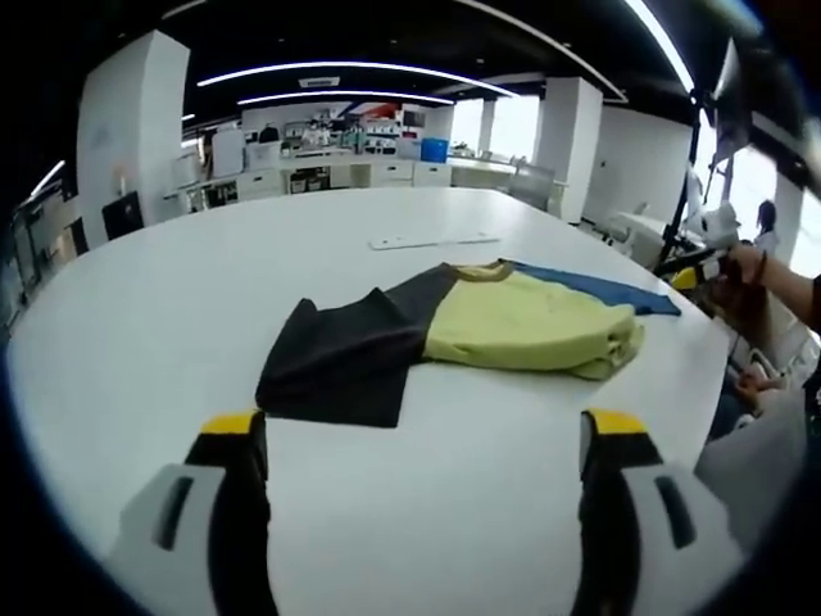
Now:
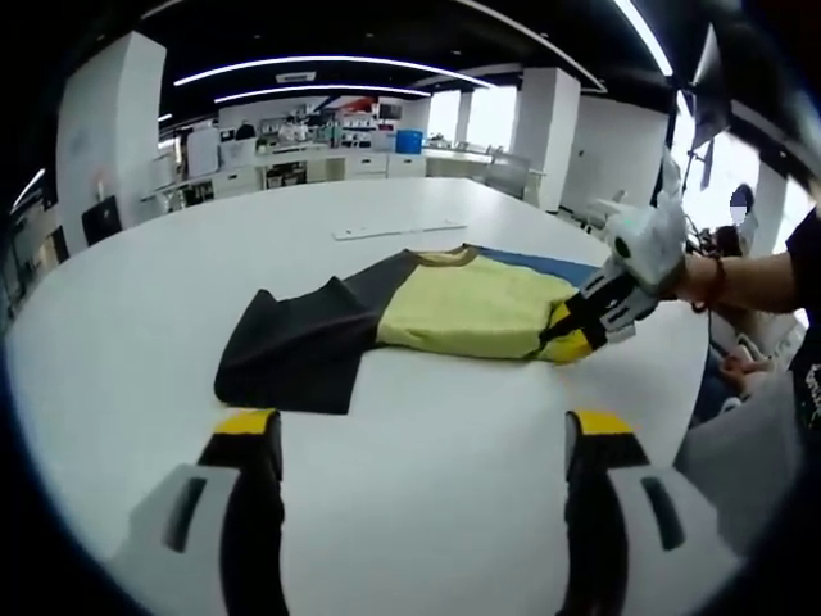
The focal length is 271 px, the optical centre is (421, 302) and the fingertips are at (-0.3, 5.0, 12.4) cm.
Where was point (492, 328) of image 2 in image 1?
[532, 343]
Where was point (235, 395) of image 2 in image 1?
[278, 407]
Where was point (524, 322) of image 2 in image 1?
[561, 338]
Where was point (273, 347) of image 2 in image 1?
[318, 358]
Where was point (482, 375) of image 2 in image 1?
[524, 391]
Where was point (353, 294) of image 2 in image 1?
[396, 306]
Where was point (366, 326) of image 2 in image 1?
[413, 340]
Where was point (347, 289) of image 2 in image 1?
[389, 301]
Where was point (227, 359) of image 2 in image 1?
[270, 371]
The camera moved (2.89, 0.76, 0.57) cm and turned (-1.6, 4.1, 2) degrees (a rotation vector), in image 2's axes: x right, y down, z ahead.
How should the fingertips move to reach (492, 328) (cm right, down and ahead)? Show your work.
In image 1: (532, 343)
Lens distortion: too large to triangulate
Estimated depth ≈ 27.6 cm
Right of the camera ≈ 7.4 cm
Down from the camera ≈ 2.7 cm
From the fingertips = (right, down, depth) − fingertips = (7.4, 2.7, 27.6) − (-0.3, 5.0, 12.4) = (7.7, -2.3, 15.2) cm
Would closing now pinch that exact spot? no
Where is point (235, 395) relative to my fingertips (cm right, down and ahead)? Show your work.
In image 1: (278, 407)
Lens distortion: too large to triangulate
Estimated depth ≈ 18.7 cm
Right of the camera ≈ -16.5 cm
Down from the camera ≈ 8.3 cm
From the fingertips = (right, down, depth) − fingertips = (-16.5, 8.3, 18.7) − (-0.3, 5.0, 12.4) = (-16.2, 3.3, 6.3) cm
Would closing now pinch that exact spot? no
